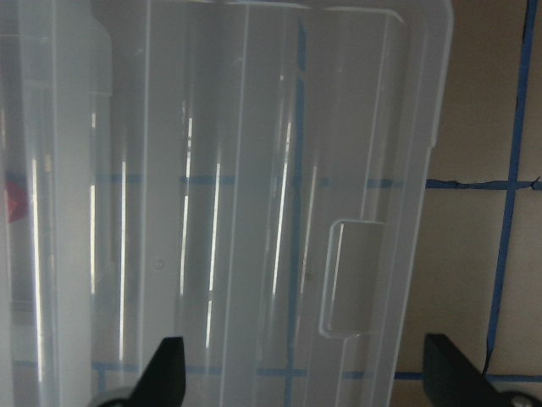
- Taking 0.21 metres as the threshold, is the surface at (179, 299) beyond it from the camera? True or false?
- true
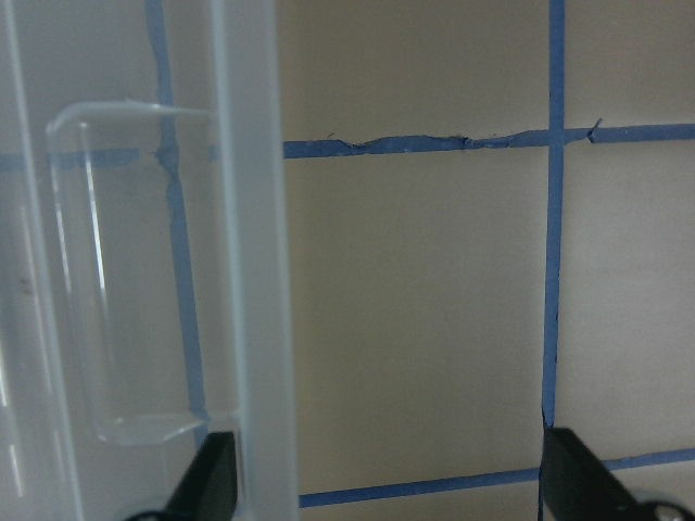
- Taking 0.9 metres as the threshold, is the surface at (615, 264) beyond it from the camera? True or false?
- false
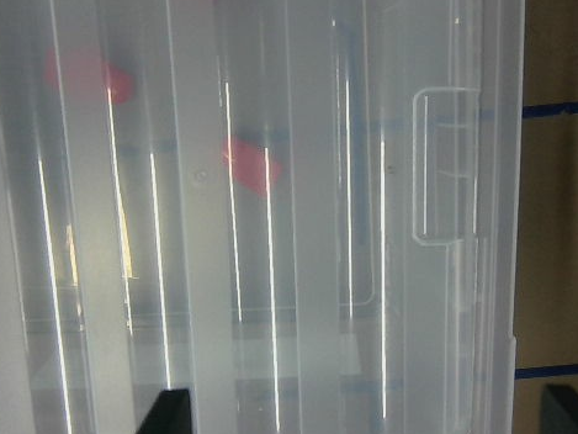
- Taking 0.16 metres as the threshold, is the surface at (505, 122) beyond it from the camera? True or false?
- true
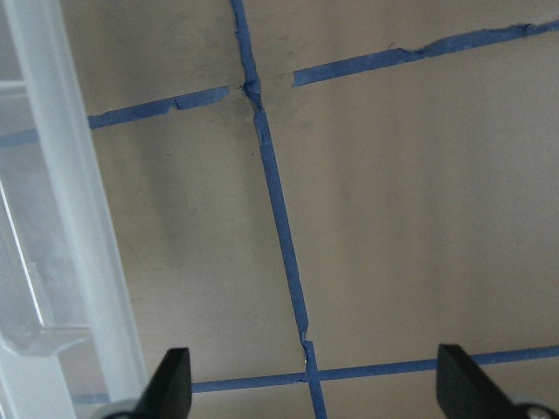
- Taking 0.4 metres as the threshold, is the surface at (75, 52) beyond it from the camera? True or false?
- false
